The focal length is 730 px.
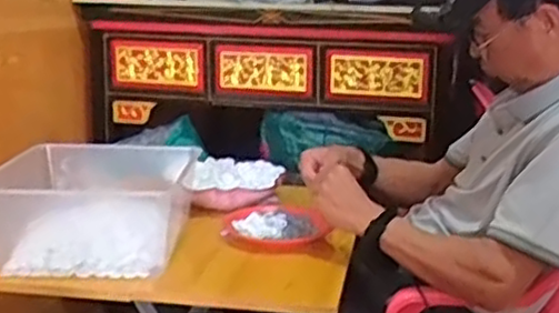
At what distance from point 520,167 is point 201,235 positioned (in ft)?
1.939

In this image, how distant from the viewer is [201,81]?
5.898ft

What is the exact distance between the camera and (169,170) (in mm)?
1307

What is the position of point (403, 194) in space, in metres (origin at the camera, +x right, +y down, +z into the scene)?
(0.241, 0.074, 1.405)

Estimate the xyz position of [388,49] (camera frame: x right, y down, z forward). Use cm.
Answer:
(25.1, -24.7, 166.3)

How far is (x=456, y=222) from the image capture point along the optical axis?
116.5 cm

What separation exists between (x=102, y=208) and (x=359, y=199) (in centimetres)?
40.0

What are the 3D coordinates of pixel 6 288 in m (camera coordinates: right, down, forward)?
(-0.397, 0.191, 1.102)

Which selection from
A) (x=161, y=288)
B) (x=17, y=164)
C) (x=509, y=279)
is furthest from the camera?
(x=17, y=164)

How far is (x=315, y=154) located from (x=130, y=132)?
753mm

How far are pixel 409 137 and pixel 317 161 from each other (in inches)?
21.39

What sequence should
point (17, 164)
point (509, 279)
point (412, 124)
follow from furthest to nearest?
point (412, 124)
point (17, 164)
point (509, 279)

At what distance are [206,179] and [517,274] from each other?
0.615 meters

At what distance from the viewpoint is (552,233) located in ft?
3.394

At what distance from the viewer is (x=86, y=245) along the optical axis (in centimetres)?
113.7

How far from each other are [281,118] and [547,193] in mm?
860

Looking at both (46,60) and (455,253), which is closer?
(455,253)

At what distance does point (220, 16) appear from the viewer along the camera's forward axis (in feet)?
5.659

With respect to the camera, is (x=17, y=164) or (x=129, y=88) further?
(x=129, y=88)

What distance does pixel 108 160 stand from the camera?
1317 mm

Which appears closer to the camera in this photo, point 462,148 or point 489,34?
point 489,34

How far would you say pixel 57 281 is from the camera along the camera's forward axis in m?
1.101

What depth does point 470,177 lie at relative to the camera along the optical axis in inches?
45.93
